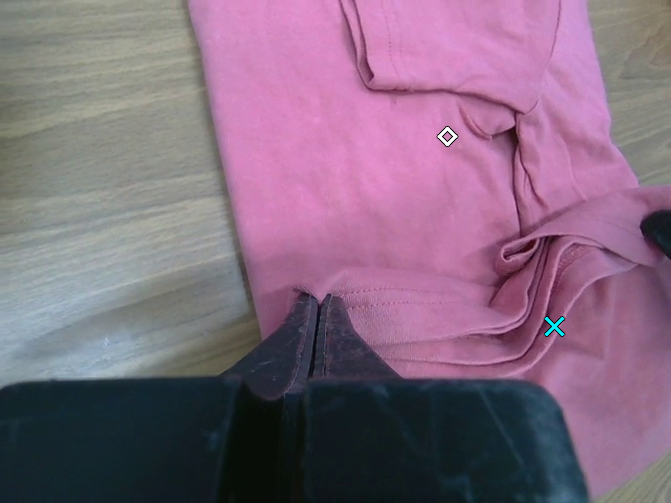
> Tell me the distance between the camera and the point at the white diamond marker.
I'd estimate 219 millimeters.
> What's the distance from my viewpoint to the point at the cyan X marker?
Maybe 198 millimeters.
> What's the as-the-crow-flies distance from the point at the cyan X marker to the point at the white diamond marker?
They're about 111 millimeters apart.
